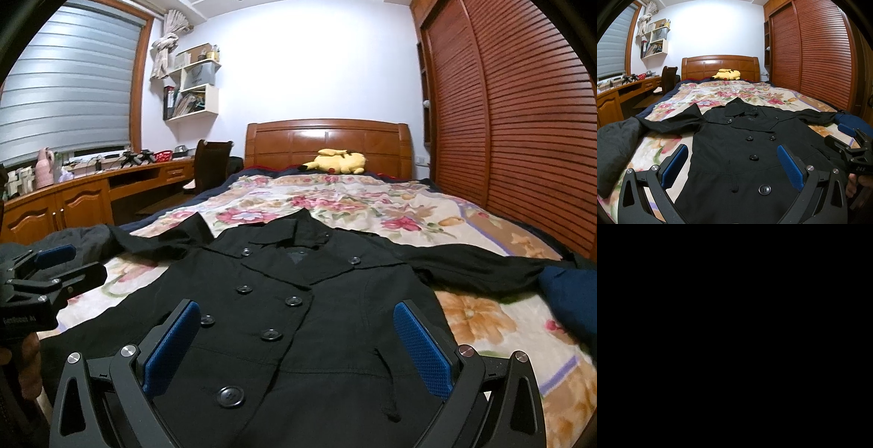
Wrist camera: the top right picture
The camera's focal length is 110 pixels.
Tell me if the spot at pixel <749, 114> is nearer to the camera than 1300 mm. Return a boolean.
True
Could you figure out which of the spot at pixel <775, 105> and the spot at pixel <673, 81> is farther away?
The spot at pixel <673, 81> is farther.
Which is the more distant of the spot at pixel <692, 131> and the spot at pixel <703, 149>?
The spot at pixel <692, 131>, by depth.
In this picture, how far from the camera is the spot at pixel <735, 73>? No need to be exact.
1590 mm, roughly.
Estimate the camera's range to the spot at pixel <776, 163>. No need to be exact.
227 mm.
